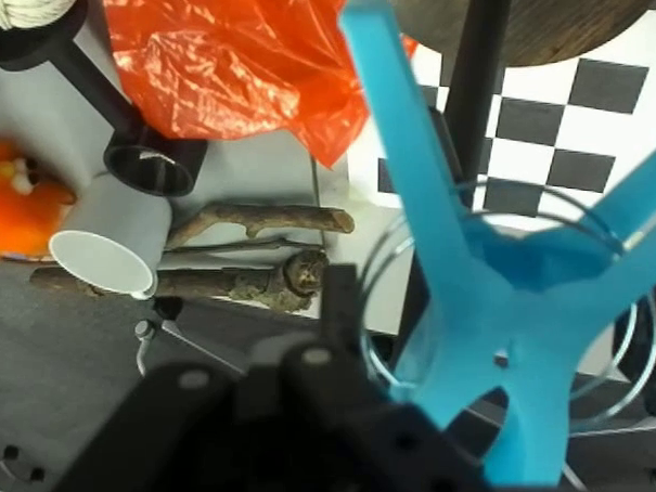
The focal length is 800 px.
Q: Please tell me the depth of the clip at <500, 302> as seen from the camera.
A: It's about 15.2 centimetres away.
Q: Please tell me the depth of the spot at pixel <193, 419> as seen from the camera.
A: It's about 10.8 centimetres away.
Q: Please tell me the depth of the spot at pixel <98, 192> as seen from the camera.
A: It's about 63.2 centimetres away.
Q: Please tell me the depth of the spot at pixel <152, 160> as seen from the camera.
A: It's about 57.5 centimetres away.
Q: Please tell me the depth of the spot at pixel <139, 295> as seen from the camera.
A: It's about 68.9 centimetres away.
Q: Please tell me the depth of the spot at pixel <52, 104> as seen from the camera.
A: It's about 60.9 centimetres away.
